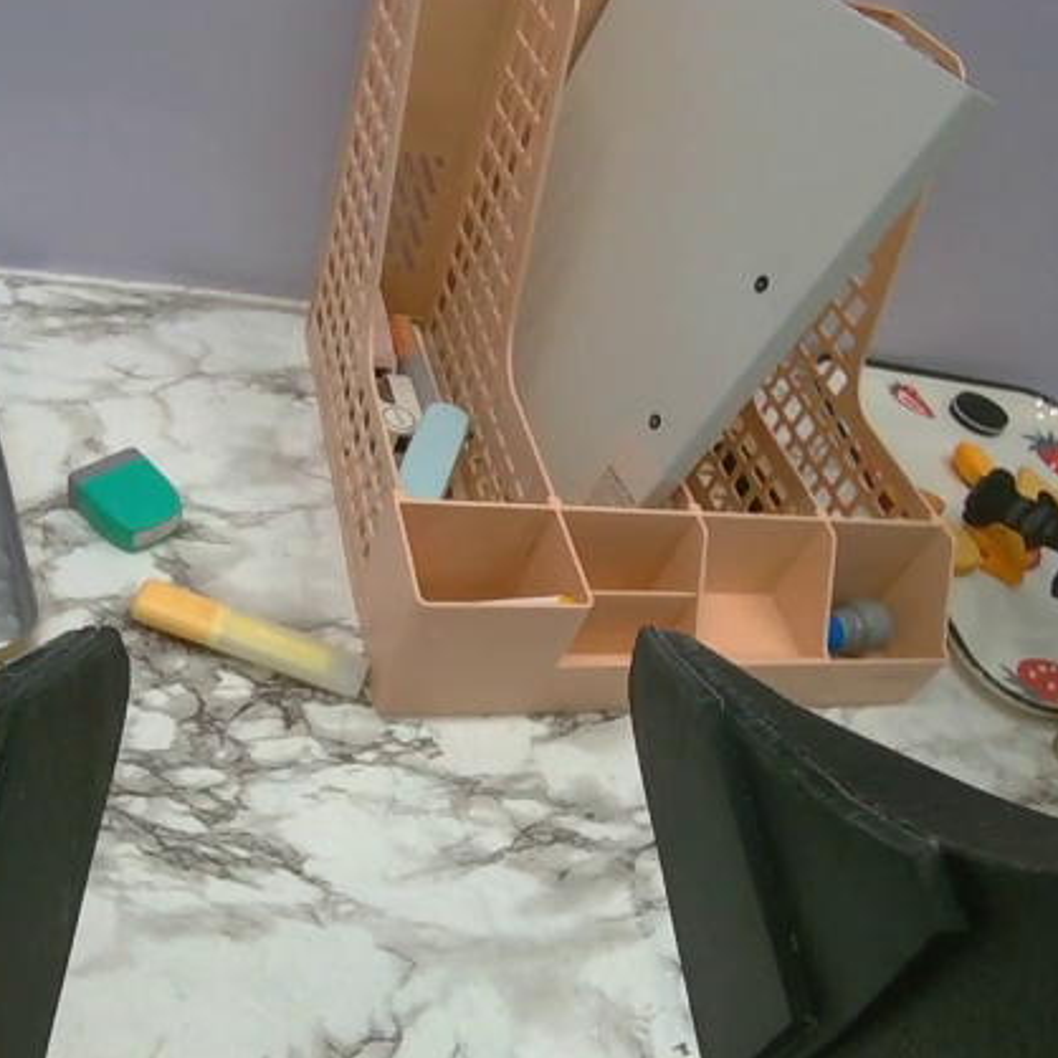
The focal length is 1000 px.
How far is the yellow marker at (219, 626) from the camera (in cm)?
48.1
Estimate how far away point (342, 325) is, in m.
0.593
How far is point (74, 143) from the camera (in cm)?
61.5
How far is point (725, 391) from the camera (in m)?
0.477
